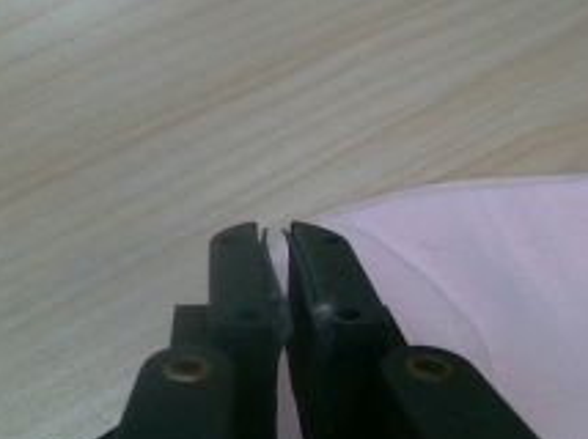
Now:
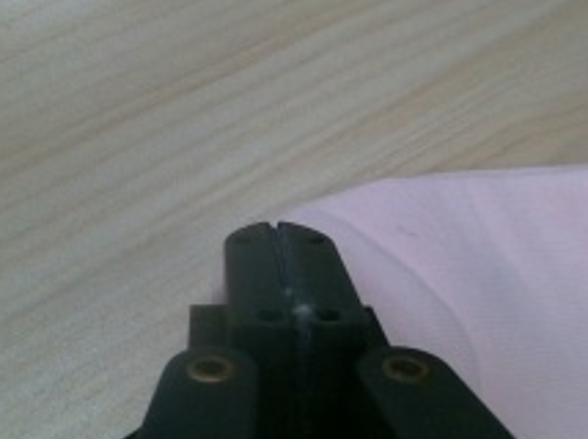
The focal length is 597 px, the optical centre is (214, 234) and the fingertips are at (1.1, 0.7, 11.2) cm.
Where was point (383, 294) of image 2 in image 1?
[396, 295]
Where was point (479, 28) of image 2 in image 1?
[501, 43]
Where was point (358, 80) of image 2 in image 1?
[387, 91]
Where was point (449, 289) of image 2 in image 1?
[460, 291]
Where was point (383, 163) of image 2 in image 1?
[407, 166]
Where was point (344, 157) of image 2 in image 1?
[373, 160]
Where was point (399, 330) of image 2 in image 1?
[413, 331]
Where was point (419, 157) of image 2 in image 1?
[440, 161]
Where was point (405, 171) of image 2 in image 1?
[428, 174]
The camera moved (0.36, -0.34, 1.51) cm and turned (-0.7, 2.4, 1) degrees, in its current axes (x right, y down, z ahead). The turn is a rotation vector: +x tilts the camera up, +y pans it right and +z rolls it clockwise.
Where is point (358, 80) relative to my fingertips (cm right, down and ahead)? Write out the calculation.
Match in image 1: (387, 91)
Lens distortion: small
With the camera's turn undone = (387, 91) rotated by (0.7, -2.4, -1) degrees = (358, 82)
Disparity in y = 82 - 80 = 2 px, too small to triangulate
Depth ≈ 14.5 cm
Right of the camera = (x - centre x) * depth / focal length = (358 - 214) * 14.5 / 597 = 3.5 cm
Down from the camera = (y - centre y) * depth / focal length = (80 - 234) * 14.5 / 597 = -3.7 cm
From the fingertips = (right, down, depth) - fingertips = (3.5, -3.7, 14.5) - (1.1, 0.7, 11.2) = (2.4, -4.4, 3.3) cm
If I closed now, would that point be between the fingertips? no
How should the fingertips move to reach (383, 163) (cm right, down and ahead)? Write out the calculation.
Match in image 1: (407, 166)
Lens distortion: small
With the camera's turn undone = (407, 166) rotated by (0.7, -2.4, -1) degrees = (379, 156)
Disparity in y = 156 - 163 = -7 px, too small to triangulate
Depth ≈ 13.7 cm
Right of the camera = (x - centre x) * depth / focal length = (383 - 214) * 13.7 / 597 = 3.9 cm
Down from the camera = (y - centre y) * depth / focal length = (163 - 234) * 13.7 / 597 = -1.6 cm
From the fingertips = (right, down, depth) - fingertips = (3.9, -1.6, 13.7) - (1.1, 0.7, 11.2) = (2.8, -2.3, 2.5) cm
If I closed now, would that point be between the fingertips? no
